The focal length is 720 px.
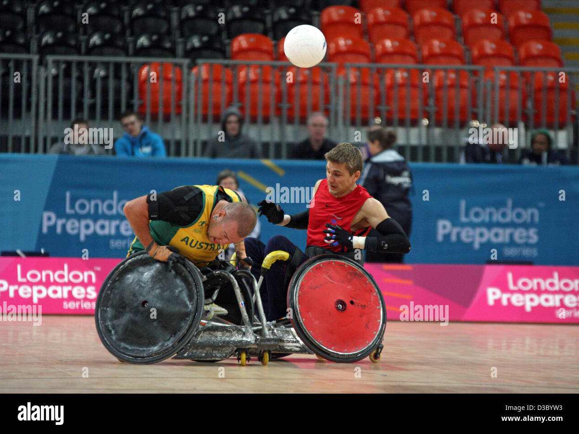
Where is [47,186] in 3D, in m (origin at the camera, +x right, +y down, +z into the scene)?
(-3.04, -0.38, 9.07)

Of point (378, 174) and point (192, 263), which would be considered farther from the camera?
point (378, 174)

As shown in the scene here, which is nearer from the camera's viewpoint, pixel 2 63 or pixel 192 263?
pixel 192 263

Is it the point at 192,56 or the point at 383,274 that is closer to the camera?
the point at 383,274

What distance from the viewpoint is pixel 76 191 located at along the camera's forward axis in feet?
29.8

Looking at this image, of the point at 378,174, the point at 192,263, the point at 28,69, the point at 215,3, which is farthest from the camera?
the point at 215,3

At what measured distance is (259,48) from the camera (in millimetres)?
11969

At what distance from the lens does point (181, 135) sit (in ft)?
32.7

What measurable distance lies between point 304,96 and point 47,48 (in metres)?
4.35

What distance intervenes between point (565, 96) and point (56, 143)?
741 cm

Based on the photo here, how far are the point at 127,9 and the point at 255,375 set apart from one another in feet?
32.3

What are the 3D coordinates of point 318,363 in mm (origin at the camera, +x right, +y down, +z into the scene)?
(209, 1069, 5285)

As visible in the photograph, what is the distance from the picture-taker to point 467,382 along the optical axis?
14.4 ft

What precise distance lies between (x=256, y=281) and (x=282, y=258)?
41 cm

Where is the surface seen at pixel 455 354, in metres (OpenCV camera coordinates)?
(1.36, 1.13, 5.92)

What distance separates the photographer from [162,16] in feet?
40.6

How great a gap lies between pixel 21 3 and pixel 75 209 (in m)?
5.13

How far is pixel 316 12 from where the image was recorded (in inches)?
533

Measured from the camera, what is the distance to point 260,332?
497cm

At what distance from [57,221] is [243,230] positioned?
510cm

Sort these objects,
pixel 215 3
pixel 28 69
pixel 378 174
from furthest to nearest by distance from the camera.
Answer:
pixel 215 3
pixel 28 69
pixel 378 174

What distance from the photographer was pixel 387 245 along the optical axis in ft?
17.2
